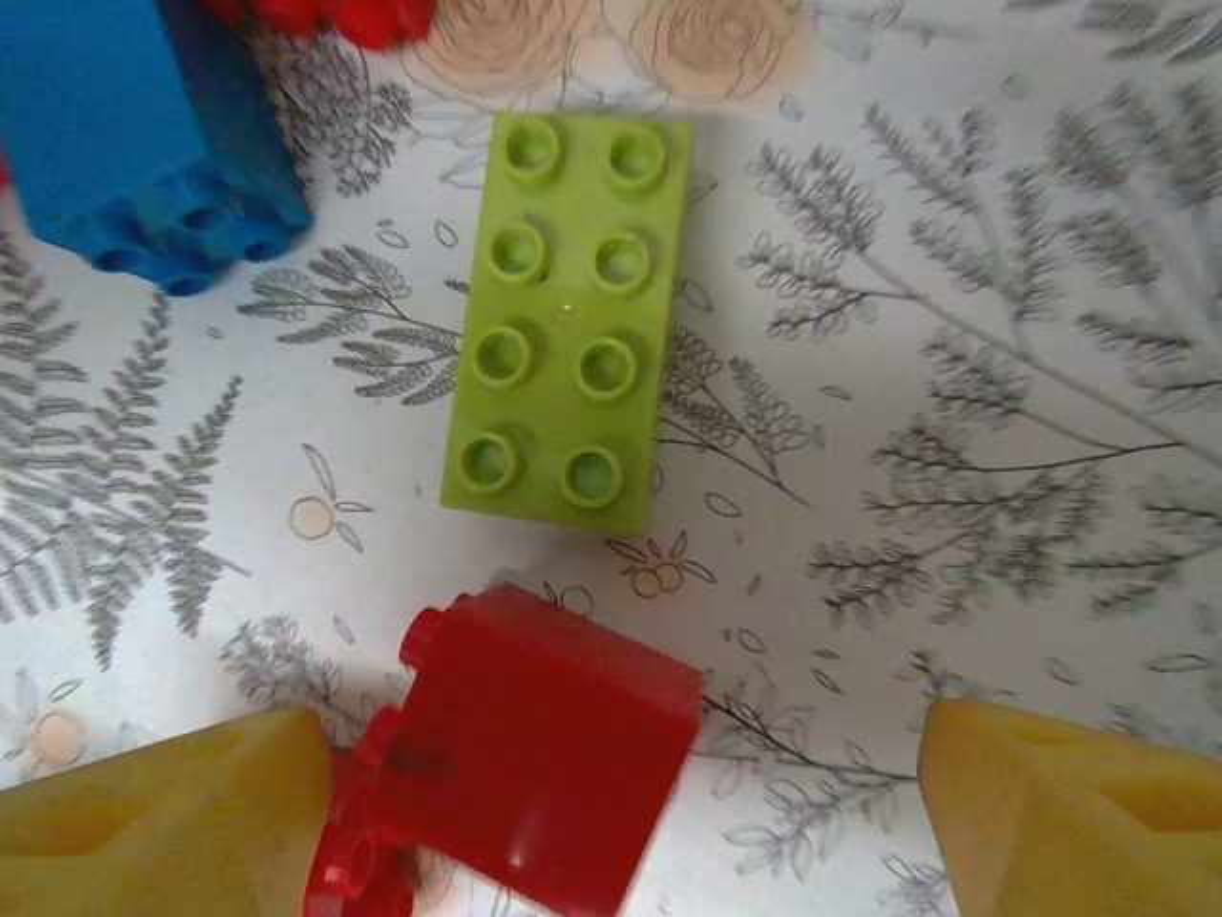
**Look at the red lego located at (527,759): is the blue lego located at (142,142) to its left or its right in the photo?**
left

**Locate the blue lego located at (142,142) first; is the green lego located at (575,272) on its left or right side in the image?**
right

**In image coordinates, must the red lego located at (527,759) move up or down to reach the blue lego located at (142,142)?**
up

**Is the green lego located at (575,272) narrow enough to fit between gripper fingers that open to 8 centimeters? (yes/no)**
yes

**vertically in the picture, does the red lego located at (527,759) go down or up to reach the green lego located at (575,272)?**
up

